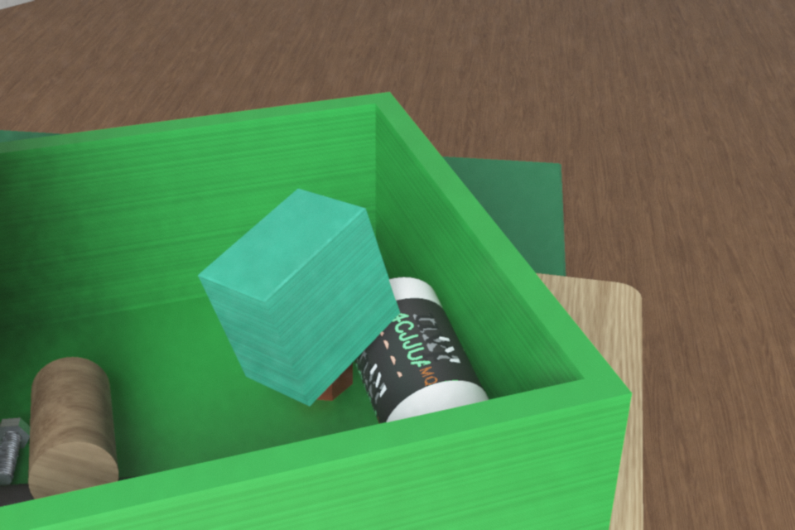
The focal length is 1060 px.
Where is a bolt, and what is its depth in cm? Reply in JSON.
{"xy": [11, 445], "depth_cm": 53.7}
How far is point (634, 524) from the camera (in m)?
0.516
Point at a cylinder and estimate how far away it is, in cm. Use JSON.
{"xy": [70, 429], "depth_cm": 48.2}
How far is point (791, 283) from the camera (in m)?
2.166
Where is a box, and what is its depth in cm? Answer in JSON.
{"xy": [302, 294], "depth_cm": 45.3}
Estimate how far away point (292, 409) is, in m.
0.580
